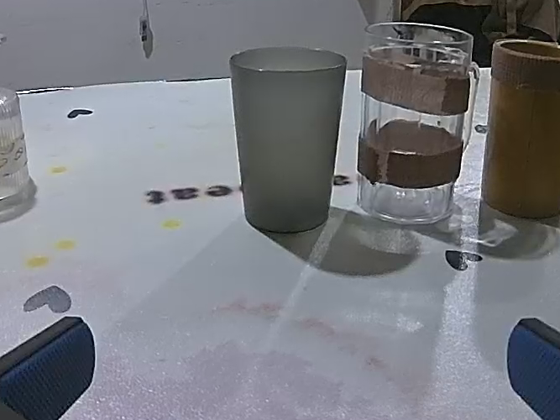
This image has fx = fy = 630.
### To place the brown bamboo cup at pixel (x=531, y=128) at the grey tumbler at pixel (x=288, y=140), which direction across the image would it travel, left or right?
left

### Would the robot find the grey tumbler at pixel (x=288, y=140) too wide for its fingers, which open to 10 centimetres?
no

